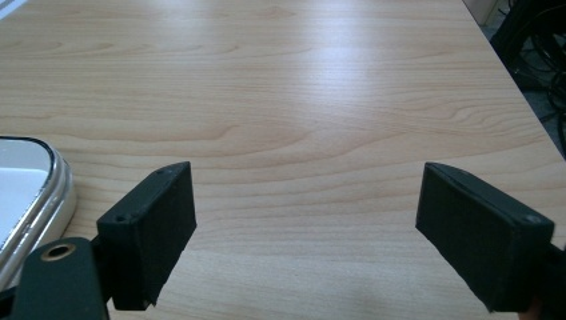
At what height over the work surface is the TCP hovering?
4.6 centimeters.
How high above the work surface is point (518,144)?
0.0 centimeters.
